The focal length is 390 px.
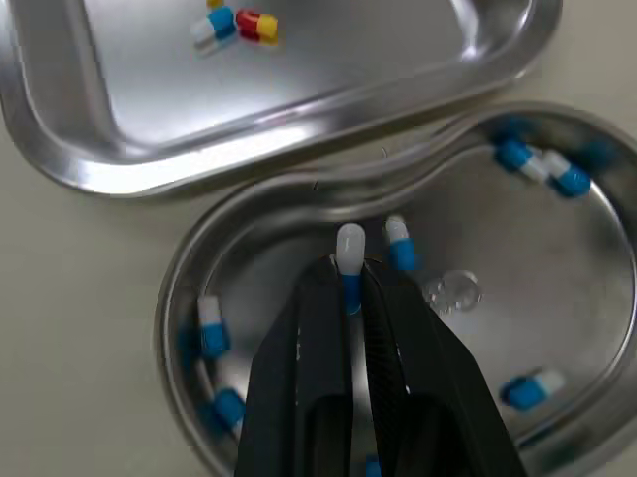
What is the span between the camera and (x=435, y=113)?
0.536ft

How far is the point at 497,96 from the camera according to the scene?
0.557 ft

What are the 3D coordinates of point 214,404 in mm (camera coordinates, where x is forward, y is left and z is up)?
(128, 34, -55)

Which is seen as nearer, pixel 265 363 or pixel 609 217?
pixel 265 363

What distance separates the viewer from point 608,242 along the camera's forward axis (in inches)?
5.92

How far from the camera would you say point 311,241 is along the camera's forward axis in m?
0.147

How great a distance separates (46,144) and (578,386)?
0.207m

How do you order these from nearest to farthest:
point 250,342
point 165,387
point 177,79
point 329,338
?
point 329,338, point 165,387, point 250,342, point 177,79

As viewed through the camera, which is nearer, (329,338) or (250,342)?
(329,338)

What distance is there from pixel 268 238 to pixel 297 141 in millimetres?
37

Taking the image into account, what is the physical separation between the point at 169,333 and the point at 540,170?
0.147 metres

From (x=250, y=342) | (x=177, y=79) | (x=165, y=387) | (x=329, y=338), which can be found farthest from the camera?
(x=177, y=79)

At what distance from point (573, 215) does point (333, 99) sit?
0.108 metres

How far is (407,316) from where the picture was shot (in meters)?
0.071

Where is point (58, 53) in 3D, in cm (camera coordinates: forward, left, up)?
(15.4, 10.4, 7.4)

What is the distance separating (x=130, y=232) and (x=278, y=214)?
2.35 inches

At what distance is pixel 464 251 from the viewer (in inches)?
5.89

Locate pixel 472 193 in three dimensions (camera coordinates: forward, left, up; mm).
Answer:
(155, -61, 18)

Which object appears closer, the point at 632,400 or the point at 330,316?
the point at 330,316

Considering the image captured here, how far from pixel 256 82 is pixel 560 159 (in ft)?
0.420

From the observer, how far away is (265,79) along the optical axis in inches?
6.67

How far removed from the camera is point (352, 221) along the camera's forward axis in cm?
14.9

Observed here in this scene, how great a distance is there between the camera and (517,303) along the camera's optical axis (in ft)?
0.479
